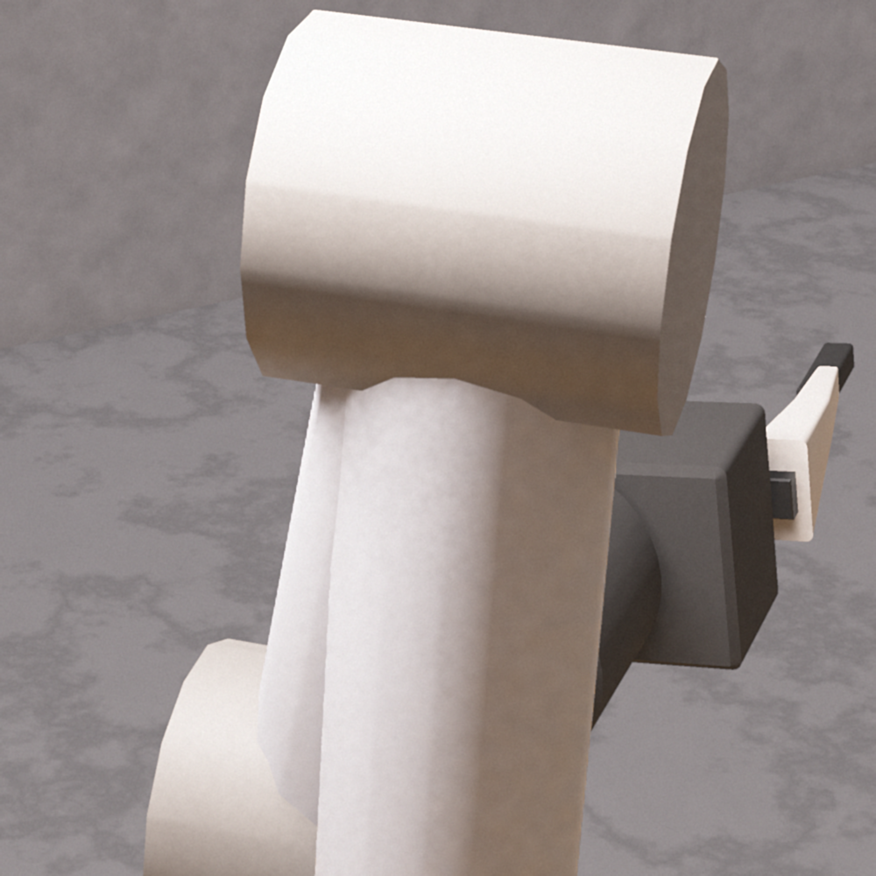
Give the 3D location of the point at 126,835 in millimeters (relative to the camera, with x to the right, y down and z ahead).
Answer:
(-294, 375, 2420)

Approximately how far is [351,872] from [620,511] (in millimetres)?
172

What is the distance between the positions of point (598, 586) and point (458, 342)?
6.7cm

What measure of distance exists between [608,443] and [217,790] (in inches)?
4.92

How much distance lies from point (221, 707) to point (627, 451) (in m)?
0.158

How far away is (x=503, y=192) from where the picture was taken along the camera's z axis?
0.438 m

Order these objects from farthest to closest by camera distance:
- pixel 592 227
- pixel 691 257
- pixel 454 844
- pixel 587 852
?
pixel 587 852 > pixel 454 844 > pixel 691 257 > pixel 592 227

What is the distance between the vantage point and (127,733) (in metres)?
2.571

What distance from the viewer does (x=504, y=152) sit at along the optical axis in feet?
1.443

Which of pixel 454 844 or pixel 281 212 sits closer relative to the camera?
pixel 281 212

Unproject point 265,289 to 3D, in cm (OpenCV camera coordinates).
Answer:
(-3.0, -2.6, 45.3)

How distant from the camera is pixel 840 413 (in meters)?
3.282

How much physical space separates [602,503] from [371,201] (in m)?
0.078

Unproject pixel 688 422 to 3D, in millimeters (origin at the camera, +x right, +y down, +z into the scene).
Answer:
(66, -4, 675)

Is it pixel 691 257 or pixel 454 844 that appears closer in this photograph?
pixel 691 257

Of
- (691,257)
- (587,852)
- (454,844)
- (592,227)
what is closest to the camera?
(592,227)

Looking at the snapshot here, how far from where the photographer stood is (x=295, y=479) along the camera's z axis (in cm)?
306.5

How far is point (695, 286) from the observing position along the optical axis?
1.555 ft

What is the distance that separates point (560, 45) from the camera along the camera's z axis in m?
0.459

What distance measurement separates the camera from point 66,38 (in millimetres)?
3222

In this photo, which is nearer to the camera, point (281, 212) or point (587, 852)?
point (281, 212)

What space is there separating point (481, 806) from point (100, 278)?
2.953m

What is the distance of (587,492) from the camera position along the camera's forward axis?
18.72 inches
